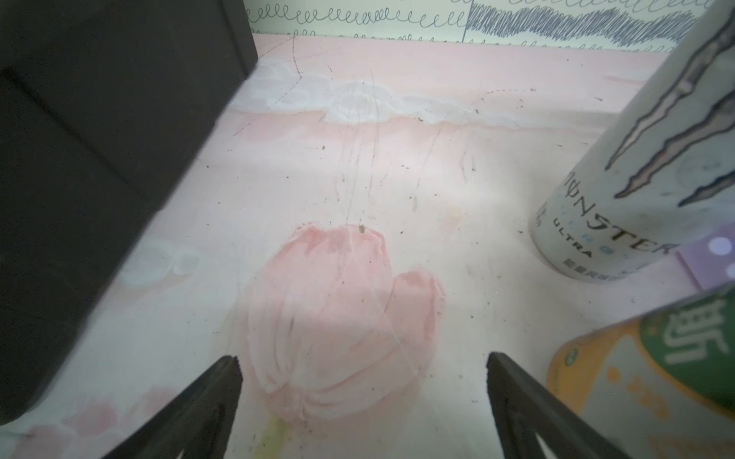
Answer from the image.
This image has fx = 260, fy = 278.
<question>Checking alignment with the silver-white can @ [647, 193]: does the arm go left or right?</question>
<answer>Should be right.</answer>
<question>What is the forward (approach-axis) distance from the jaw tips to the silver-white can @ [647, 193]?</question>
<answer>0.04 m along the approach axis.</answer>
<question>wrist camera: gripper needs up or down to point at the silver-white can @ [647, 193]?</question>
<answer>I'd say up.</answer>
